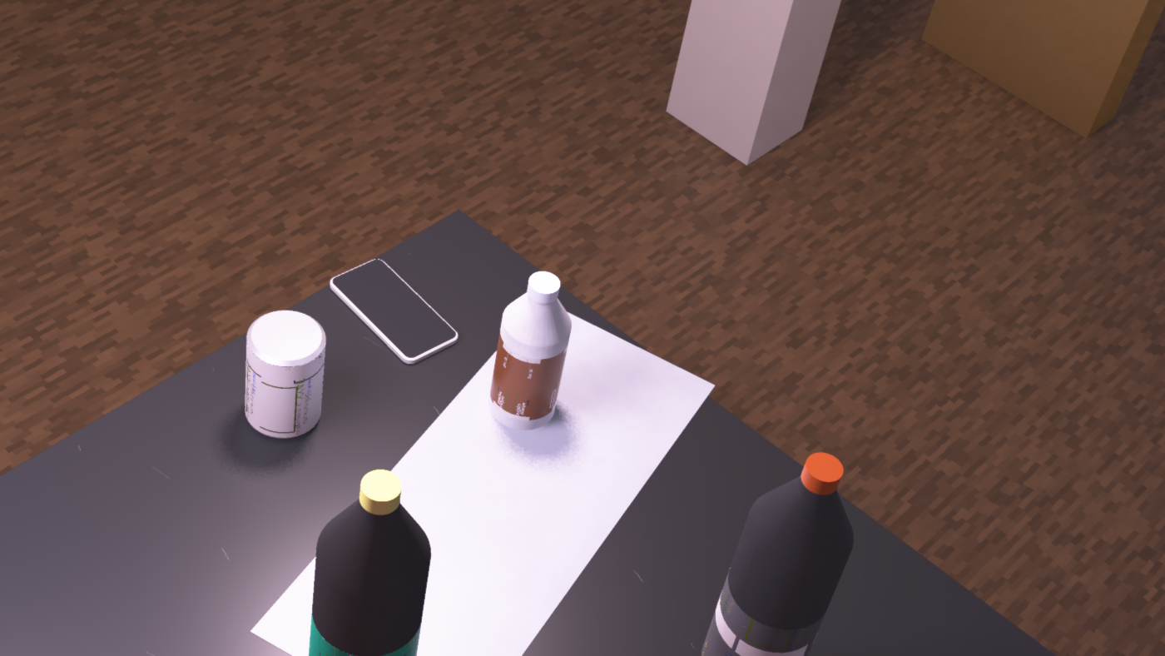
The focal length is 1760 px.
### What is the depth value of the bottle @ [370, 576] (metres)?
1.3

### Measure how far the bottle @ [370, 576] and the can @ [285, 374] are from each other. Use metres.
0.4

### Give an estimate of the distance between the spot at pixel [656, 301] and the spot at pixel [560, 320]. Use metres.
1.2

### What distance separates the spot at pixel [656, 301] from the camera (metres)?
2.8

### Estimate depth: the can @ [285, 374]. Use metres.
1.7

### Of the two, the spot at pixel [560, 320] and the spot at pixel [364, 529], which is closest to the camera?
spot at pixel [364, 529]

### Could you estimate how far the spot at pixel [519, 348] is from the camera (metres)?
1.7

